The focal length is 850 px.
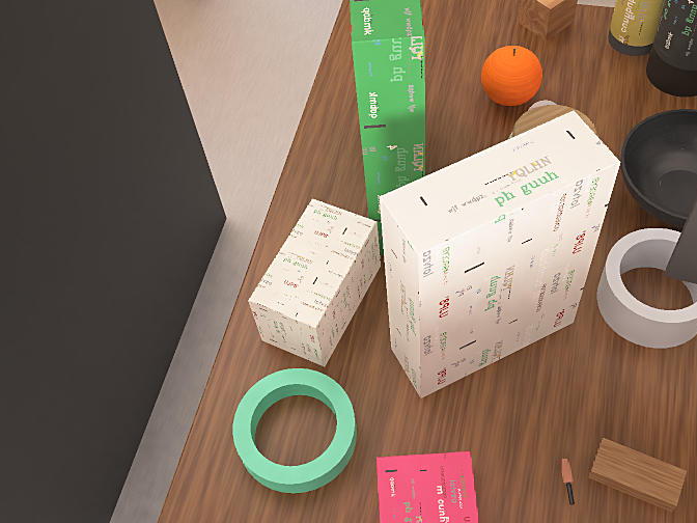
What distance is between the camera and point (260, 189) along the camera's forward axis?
1688 millimetres

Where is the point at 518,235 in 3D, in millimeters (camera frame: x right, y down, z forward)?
(123, -19, 614)

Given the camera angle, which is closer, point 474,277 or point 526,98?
point 474,277

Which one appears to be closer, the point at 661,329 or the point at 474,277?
the point at 474,277

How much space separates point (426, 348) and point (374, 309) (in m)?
0.14

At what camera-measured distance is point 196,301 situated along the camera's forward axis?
1.56 m

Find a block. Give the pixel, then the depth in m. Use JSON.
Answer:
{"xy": [638, 474], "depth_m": 0.699}

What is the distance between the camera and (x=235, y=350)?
31.90 inches

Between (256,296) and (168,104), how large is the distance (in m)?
0.66

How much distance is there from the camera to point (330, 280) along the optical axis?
0.75 m

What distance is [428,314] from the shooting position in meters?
0.65

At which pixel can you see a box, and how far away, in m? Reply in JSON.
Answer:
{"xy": [316, 281], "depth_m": 0.753}

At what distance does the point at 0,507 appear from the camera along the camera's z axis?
1029 millimetres

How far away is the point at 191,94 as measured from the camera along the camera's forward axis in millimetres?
1847

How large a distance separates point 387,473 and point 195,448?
178mm

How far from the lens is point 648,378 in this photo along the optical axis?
76.2 cm

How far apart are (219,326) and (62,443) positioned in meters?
0.42

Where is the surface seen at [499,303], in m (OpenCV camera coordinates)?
(0.123, 0.034, 0.689)
